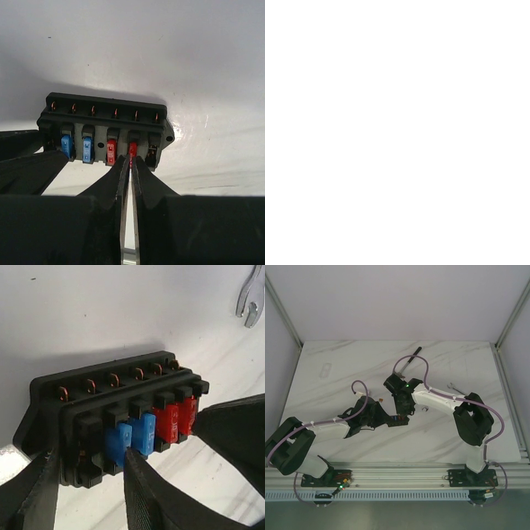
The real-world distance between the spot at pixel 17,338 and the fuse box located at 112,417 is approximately 5 cm.
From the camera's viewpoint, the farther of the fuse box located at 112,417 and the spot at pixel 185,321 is the spot at pixel 185,321.
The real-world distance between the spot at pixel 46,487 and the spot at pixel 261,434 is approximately 9 cm.
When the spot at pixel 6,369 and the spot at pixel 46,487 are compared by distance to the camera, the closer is the spot at pixel 46,487.
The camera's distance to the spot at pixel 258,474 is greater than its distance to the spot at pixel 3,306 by 2 cm.
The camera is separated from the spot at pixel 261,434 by 15 cm.
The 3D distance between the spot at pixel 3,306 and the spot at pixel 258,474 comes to 12 cm.
